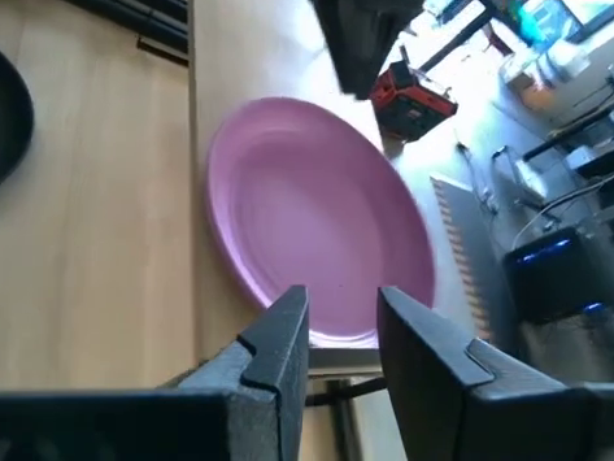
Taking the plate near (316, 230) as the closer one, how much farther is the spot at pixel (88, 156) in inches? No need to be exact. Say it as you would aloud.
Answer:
three inches
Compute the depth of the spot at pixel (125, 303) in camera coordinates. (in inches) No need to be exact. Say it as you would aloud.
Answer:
fourteen inches
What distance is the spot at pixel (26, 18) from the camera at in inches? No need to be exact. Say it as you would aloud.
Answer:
sixteen inches
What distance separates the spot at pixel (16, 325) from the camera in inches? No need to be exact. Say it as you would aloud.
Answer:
twelve inches
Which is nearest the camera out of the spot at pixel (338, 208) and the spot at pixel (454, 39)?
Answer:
the spot at pixel (338, 208)
